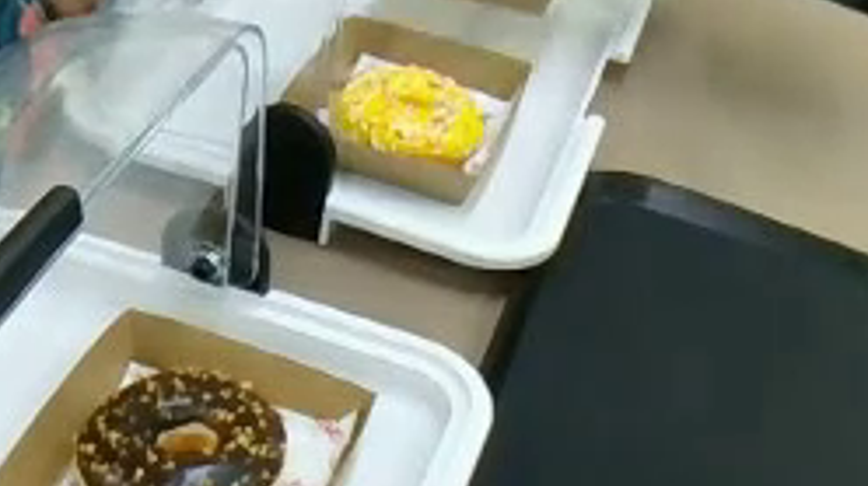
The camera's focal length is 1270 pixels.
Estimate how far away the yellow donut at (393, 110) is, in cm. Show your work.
Real size ≈ 8.9 cm
Opposite edges: (334, 99), (479, 121)
Size in the image = √((479 - 334)² + (121 - 99)²) = 147 px
Distance = focal length · real size / size in the image = 1270 · 8.9 / 147 = 76.9 cm
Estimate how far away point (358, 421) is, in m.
0.591
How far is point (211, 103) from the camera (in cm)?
55.7
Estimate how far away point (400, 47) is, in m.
0.834
